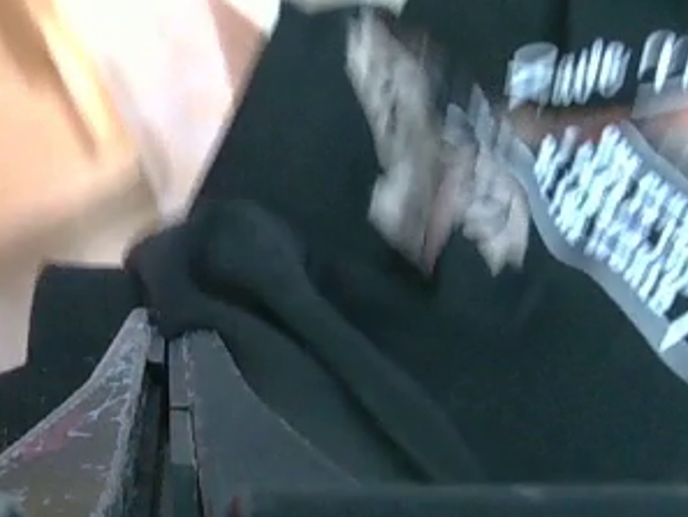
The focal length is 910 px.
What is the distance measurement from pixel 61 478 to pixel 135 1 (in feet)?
1.496

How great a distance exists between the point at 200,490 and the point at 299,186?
21.5 centimetres

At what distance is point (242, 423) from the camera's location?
3.91 inches

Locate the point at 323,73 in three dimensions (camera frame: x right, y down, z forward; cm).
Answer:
(-0.7, -6.2, 30.3)

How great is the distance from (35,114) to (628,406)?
0.332 metres

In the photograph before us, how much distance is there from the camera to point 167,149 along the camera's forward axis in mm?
463

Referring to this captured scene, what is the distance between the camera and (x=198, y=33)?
48.9cm

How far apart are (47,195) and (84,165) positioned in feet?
0.201

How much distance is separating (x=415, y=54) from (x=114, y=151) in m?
0.159

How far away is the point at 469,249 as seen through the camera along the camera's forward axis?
29.1 centimetres

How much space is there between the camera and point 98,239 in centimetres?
43.2

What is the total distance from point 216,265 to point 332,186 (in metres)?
0.065

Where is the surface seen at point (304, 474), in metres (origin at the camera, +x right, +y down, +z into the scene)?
(-0.004, 0.020, 0.086)

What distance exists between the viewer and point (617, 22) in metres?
0.396

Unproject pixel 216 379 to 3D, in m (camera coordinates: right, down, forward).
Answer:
(-0.016, 0.015, 0.114)

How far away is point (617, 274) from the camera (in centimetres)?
28.5

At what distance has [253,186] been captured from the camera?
285 millimetres

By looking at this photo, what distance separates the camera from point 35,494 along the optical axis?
77mm
